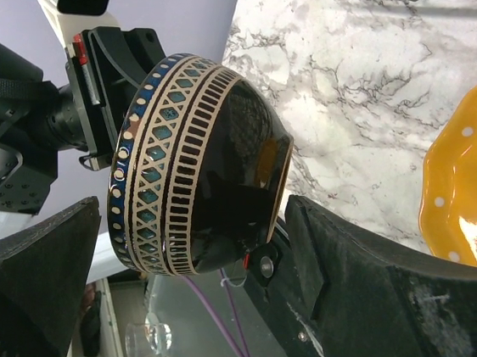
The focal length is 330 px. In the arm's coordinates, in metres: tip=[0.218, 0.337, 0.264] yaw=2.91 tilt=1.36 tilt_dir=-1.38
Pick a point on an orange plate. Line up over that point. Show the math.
Orange plate: at (447, 219)
Where the gripper would land: (446, 213)
Gap right in the picture ≈ -0.001 m
Gap up in the picture ≈ -0.004 m
Picture right, in the arm's axes = (cos(yaw), sin(yaw)) = (cos(2.91), sin(2.91)) = (-0.973, 0.230)
Picture up, in the arm's axes = (-sin(yaw), cos(yaw)) = (-0.230, -0.973)
Move = gap right × picture right + gap up × picture up = -0.001 × (-0.973, 0.230) + (-0.004) × (-0.230, -0.973) = (0.002, 0.004) m
Target = tip + move = (0.218, 0.337) + (0.002, 0.004) = (0.220, 0.341) m
Distance to move = √(0.002² + 0.004²) = 0.004 m
Lined up already (within 0.02 m)? 0.004 < 0.02, so yes
